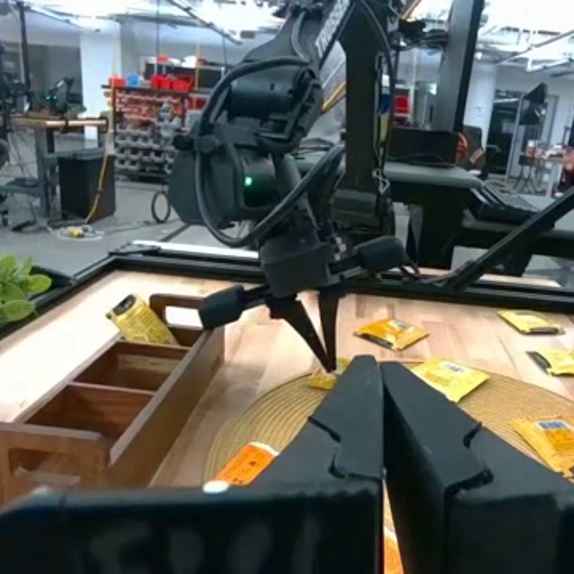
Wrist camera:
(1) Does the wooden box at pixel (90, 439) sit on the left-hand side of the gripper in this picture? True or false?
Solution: true
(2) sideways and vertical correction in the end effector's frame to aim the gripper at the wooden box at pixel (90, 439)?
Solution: left by 15.5 centimeters; down by 12.7 centimeters
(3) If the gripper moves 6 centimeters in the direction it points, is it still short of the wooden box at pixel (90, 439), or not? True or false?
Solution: true
